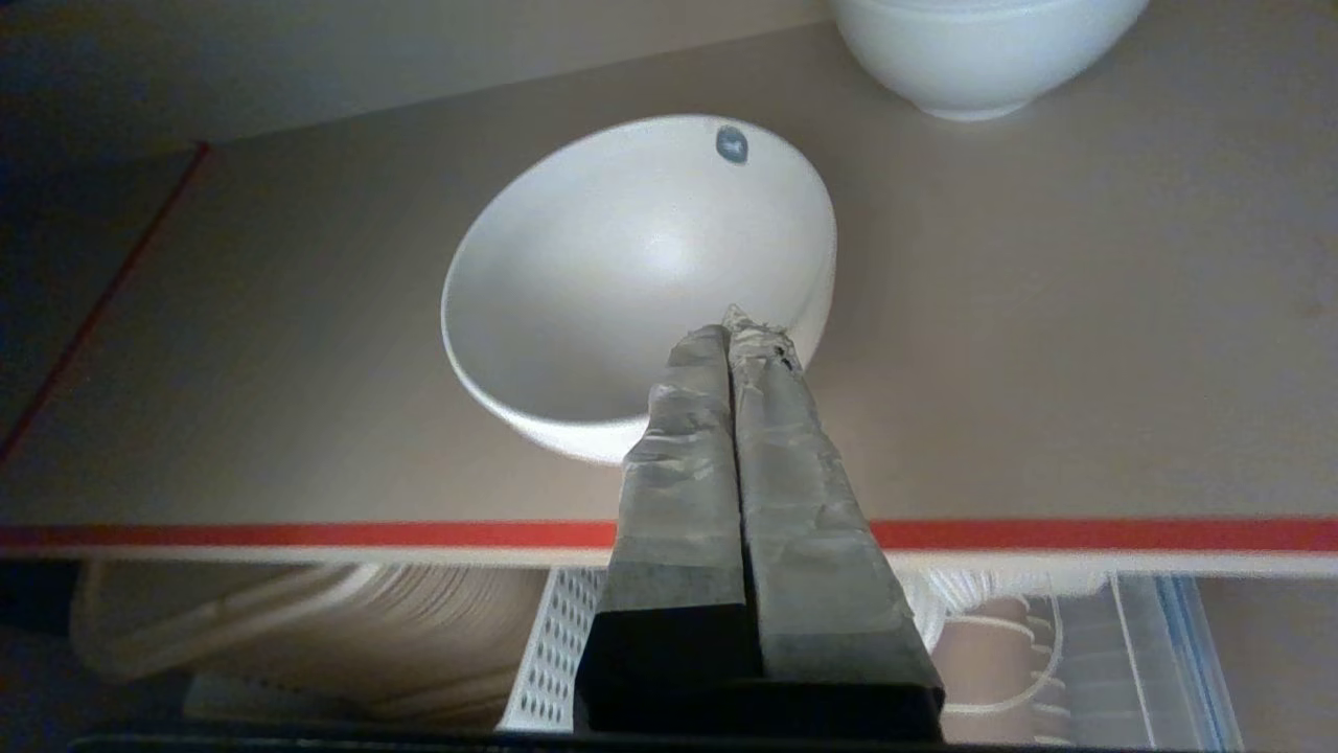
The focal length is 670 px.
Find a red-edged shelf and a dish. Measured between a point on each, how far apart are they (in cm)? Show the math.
Red-edged shelf: pixel (262, 357), depth ≈ 30.9 cm
Dish: pixel (615, 273), depth ≈ 24.7 cm
Difference across the image ≈ 17.1 cm
Depth difference = 30.9 - 24.7 = 6.2 cm
Straight-line distance = √(difference across the image² + depth difference²) = √(17.1² + 6.2²) = 18.2 cm
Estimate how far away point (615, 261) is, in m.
0.248
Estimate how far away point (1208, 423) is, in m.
0.185
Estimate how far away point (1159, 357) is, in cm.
19.9
